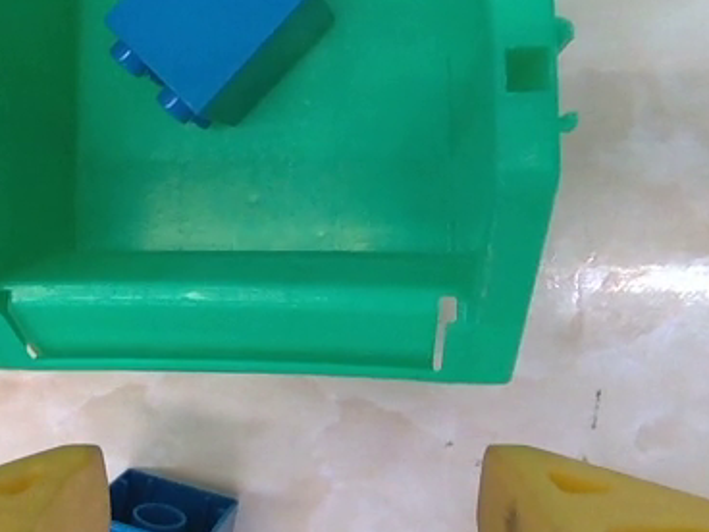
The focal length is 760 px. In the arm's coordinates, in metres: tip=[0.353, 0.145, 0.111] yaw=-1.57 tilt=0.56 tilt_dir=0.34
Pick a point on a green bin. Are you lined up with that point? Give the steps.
Green bin: pixel (251, 322)
Spot straight below the gripper: (358, 386)
Gap right in the picture: about -0.021 m
Gap up in the picture: about 0.014 m
Picture right, in the arm's axes = (cos(yaw), sin(yaw)) = (cos(-1.57), sin(-1.57)) = (0.001, -1.000)
Picture up, in the arm's axes = (-sin(yaw), cos(yaw)) = (1.000, 0.001)
Move = gap right * picture right + gap up * picture up = -0.021 * (0.001, -1.000) + 0.014 * (1.000, 0.001) = (0.014, 0.021) m
Target = tip + move = (0.353, 0.145) + (0.014, 0.021) = (0.367, 0.166) m
Distance to move = sqrt(0.014^2 + 0.021^2) = 0.025 m
Lined up (within 0.02 m)? 0.025 >= 0.02, so no
